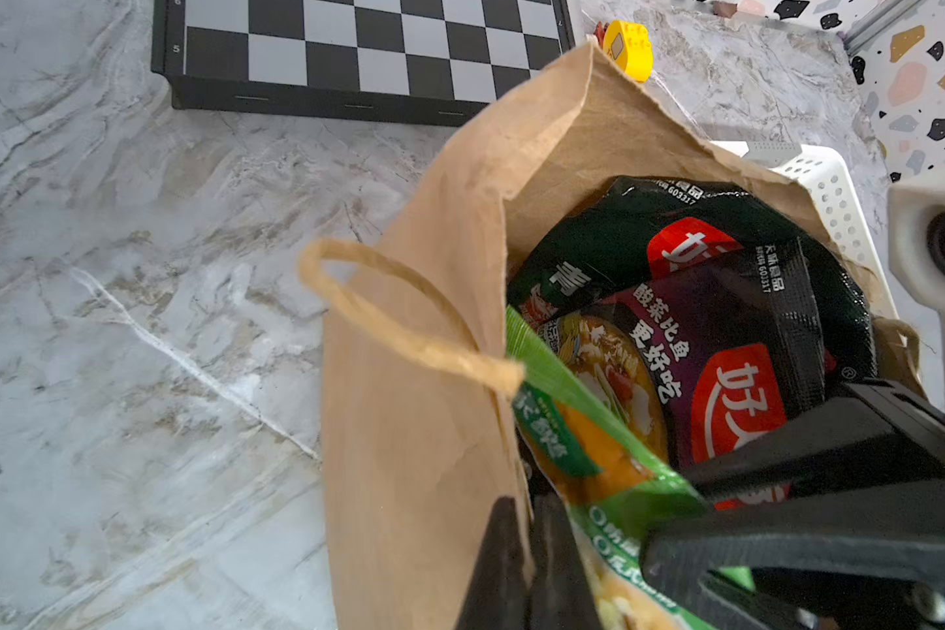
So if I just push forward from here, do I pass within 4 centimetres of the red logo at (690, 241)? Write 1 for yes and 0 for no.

0

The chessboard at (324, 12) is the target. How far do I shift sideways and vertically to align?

Left by 17.3 centimetres, up by 10.3 centimetres.

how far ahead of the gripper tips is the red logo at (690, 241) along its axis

Roughly 12.8 centimetres.

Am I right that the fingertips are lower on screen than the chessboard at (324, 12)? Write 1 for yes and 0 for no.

1.

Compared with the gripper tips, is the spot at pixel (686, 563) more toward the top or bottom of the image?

Bottom.

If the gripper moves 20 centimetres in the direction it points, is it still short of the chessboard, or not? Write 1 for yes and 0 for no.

1

